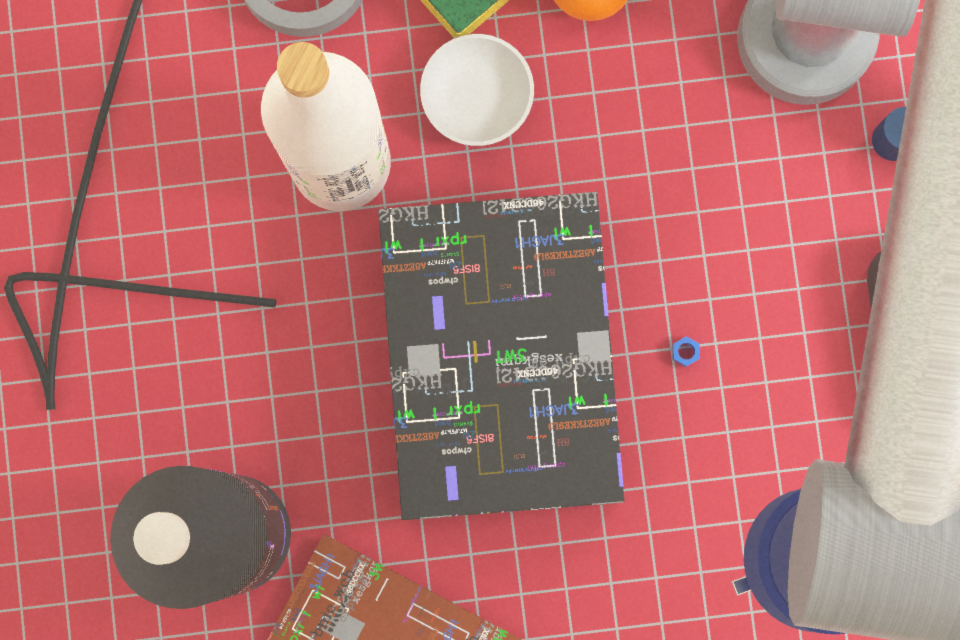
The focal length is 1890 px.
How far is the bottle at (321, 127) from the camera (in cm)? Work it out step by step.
Physical span ≈ 7.3 cm
Opposite edges: (277, 152), (375, 98)
Span in the image = √((375 − 277)² + (152 − 98)²) = 112 px
Distance from the camera = focal length × physical span / span in the image = 1890 × 7.3 / 112 = 123.2 cm
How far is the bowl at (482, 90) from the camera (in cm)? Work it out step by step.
Physical span ≈ 8.5 cm
Opposite edges: (420, 90), (533, 90)
Span in the image = 533 − 420 = 113 px
Distance from the camera = focal length × physical span / span in the image = 1890 × 8.5 / 113 = 142.2 cm
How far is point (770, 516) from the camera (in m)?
1.028
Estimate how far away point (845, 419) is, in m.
1.407
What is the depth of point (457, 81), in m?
1.430
